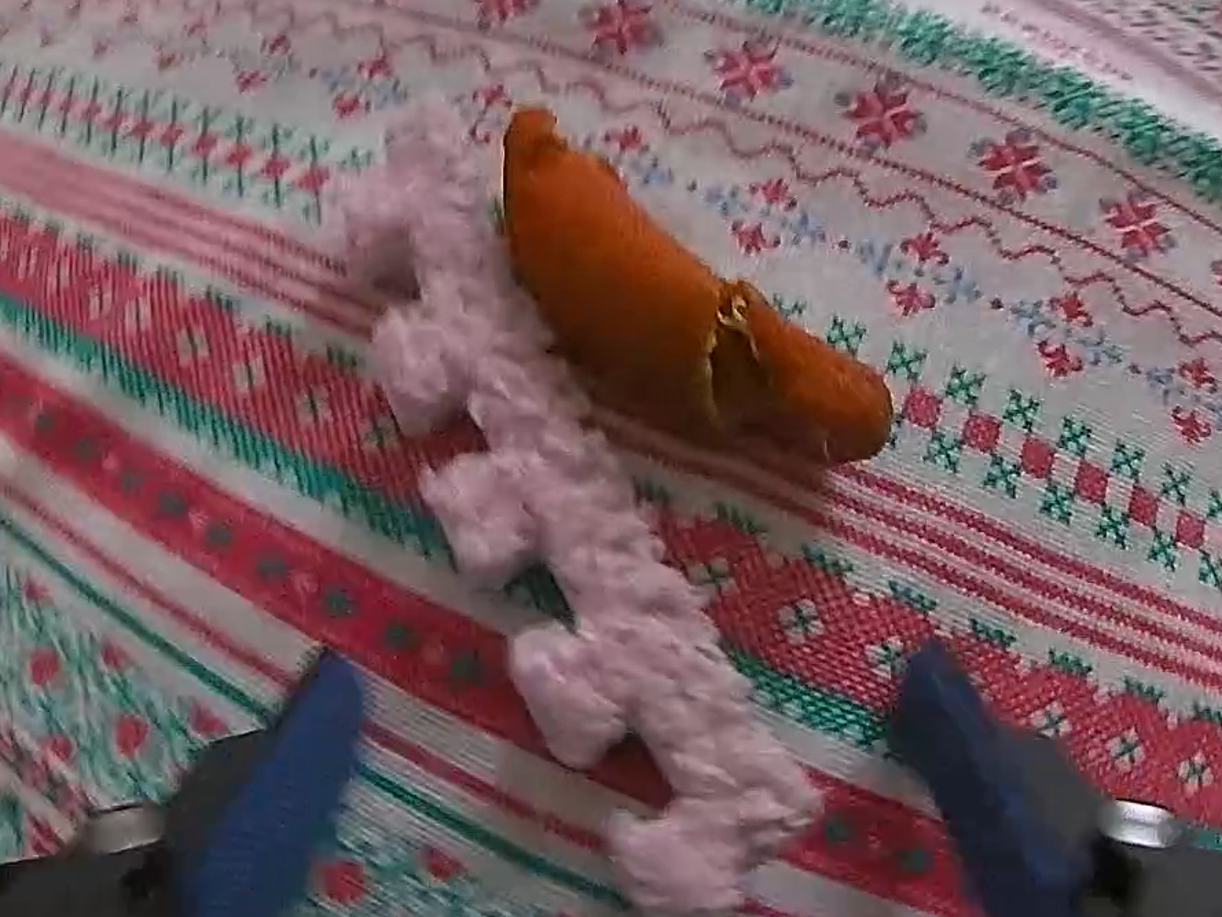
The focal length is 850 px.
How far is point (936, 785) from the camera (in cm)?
9.6
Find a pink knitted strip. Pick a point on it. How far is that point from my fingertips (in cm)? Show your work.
Where the fingertips would meet: pixel (630, 661), depth: about 13.1 cm
Pink knitted strip: pixel (567, 521), depth: about 11.5 cm
Forward = object depth - fingertip depth = 11.5 - 13.1 = -1.6 cm
Right of the fingertips: about -0.9 cm
Down from the fingertips: about -2.4 cm
Distance = sqrt(forward^2 + right^2 + down^2) = sqrt((-1.6)^2 + (-0.9)^2 + (-2.4)^2) = 3.0 cm
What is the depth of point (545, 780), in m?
0.11
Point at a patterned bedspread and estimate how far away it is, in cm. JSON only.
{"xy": [1129, 410], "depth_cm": 13.2}
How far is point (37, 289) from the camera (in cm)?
14.6
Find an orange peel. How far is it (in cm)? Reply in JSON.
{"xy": [663, 288], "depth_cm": 12.0}
